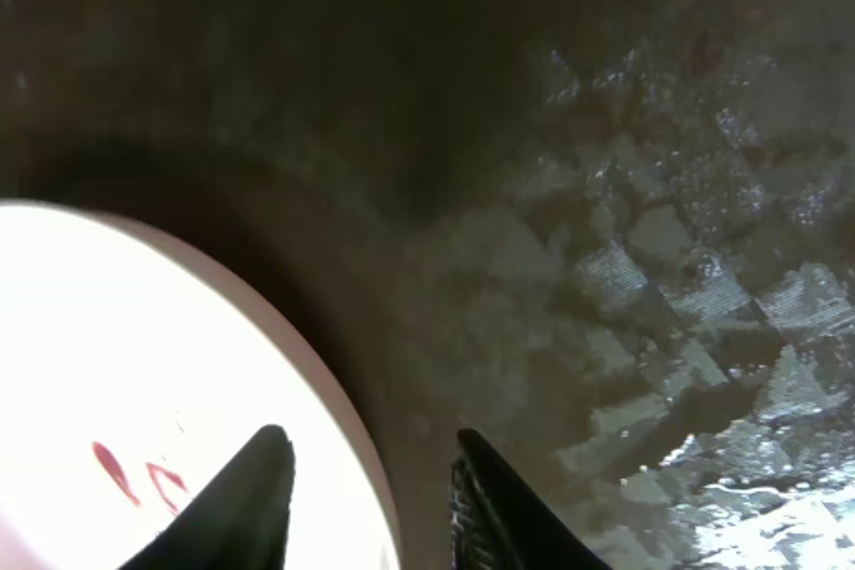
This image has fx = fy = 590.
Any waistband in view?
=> nope
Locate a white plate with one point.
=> (61, 390)
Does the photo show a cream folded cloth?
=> nope
